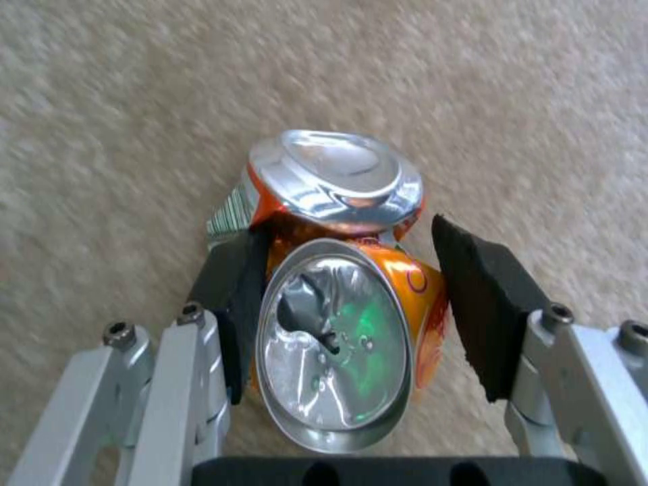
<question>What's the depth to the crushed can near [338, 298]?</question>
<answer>11.2 centimetres.</answer>
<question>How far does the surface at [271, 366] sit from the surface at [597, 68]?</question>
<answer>26.8 centimetres.</answer>
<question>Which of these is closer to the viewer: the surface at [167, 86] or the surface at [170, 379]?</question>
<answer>The surface at [170, 379].</answer>
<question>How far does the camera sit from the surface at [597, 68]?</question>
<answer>22.7 centimetres.</answer>
